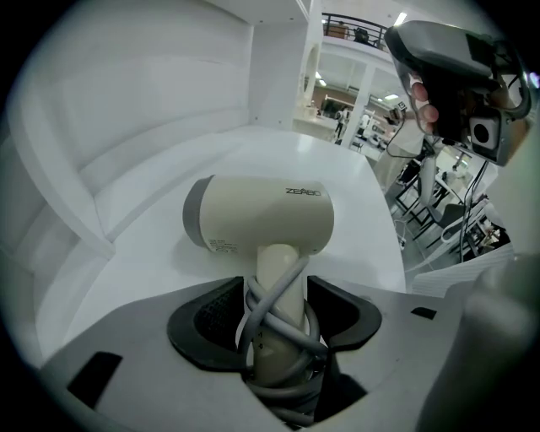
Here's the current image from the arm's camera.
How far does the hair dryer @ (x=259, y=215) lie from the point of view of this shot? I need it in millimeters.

101 mm

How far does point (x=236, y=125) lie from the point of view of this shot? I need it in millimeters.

508 mm

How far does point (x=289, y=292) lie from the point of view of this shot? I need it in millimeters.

88 mm

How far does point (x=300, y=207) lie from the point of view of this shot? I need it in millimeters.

103 mm

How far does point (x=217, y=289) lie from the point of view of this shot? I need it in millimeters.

78 mm

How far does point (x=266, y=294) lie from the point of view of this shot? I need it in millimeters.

86 mm

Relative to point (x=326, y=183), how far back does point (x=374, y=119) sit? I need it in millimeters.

2528 mm

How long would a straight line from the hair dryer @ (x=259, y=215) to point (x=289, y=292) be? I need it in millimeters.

64 mm

